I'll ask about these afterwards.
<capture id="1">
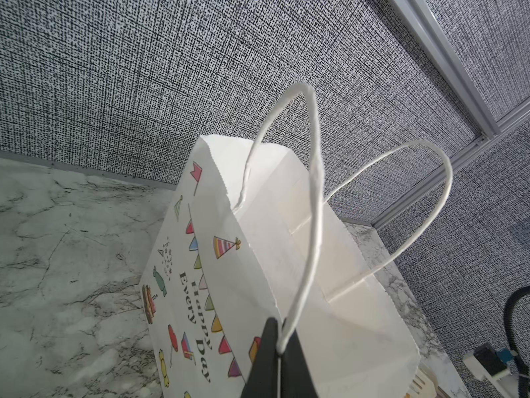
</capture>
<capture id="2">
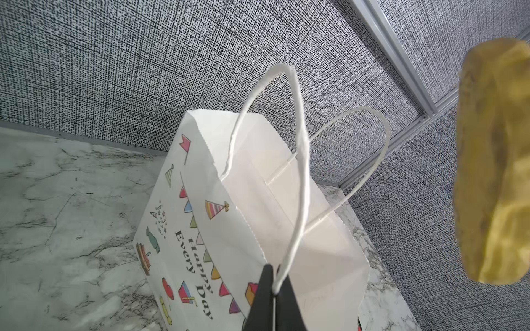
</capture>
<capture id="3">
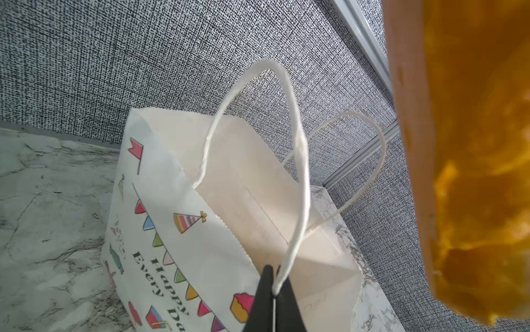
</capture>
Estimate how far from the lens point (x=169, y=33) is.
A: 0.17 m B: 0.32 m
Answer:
B: 0.32 m
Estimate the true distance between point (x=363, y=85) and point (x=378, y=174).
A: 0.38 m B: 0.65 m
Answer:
A: 0.38 m
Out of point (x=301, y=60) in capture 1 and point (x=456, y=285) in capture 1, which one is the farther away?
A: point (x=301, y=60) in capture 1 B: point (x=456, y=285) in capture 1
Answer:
B: point (x=456, y=285) in capture 1
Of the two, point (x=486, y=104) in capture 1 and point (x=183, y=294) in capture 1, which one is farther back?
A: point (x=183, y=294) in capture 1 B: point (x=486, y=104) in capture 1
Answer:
B: point (x=486, y=104) in capture 1
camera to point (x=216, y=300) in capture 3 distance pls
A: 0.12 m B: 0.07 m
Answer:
A: 0.12 m
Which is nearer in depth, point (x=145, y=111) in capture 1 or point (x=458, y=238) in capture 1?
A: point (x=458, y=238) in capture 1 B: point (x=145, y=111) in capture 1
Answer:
B: point (x=145, y=111) in capture 1
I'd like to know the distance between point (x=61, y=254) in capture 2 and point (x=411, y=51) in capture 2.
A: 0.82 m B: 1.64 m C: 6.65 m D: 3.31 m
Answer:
A: 0.82 m
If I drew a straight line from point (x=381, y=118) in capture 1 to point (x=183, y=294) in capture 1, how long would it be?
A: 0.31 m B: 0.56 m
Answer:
B: 0.56 m
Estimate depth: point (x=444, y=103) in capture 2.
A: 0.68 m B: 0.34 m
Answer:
A: 0.68 m
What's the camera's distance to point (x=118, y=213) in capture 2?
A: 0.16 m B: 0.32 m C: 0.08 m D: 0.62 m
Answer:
B: 0.32 m
